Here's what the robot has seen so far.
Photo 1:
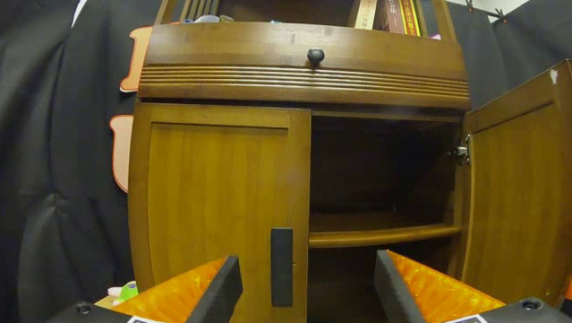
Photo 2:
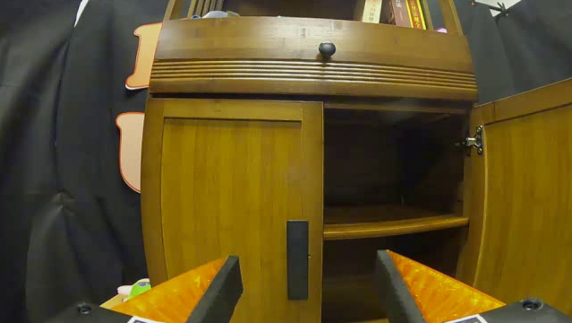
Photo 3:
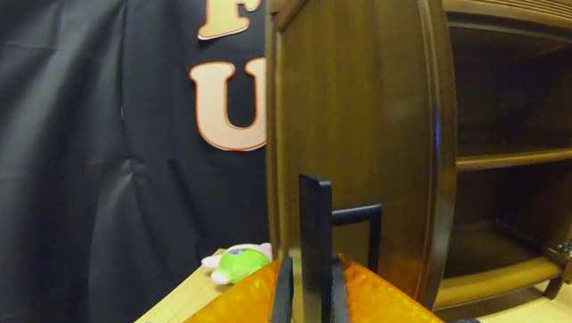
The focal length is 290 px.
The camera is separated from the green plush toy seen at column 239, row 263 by 23.8in.
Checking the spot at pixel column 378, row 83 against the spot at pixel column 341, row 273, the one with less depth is the spot at pixel column 341, row 273.
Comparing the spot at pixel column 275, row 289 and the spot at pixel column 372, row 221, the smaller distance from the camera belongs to the spot at pixel column 275, row 289.
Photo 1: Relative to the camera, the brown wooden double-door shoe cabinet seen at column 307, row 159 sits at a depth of 16.2in.
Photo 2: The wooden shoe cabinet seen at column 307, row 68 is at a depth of 16.2in.
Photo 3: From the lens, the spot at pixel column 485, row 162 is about 12.2in away.
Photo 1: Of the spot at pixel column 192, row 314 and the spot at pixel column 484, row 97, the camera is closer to the spot at pixel column 192, row 314.
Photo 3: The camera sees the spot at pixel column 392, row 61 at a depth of 5.2in.
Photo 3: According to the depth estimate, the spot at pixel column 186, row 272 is 39.3in from the camera.
